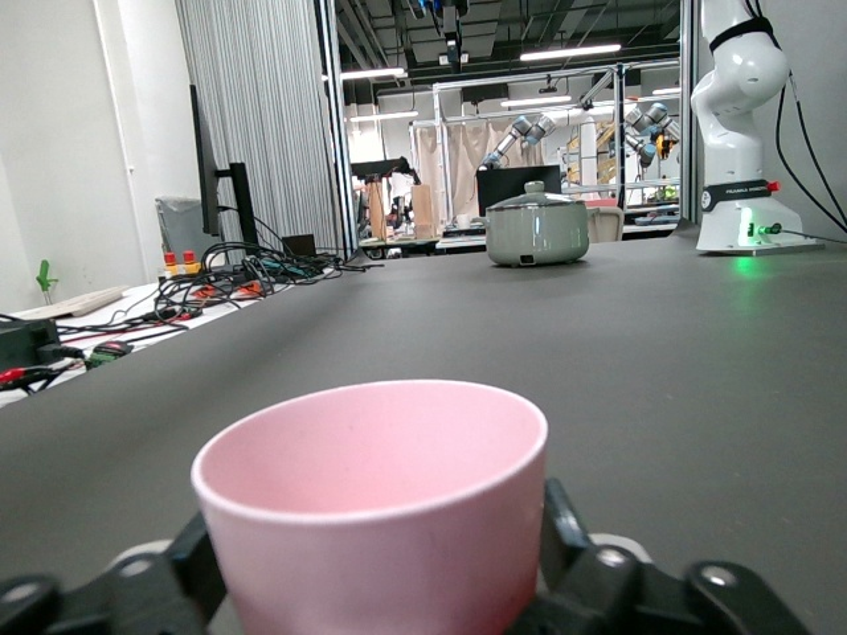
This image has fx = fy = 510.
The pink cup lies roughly 8.1 centimeters from the fingertips.
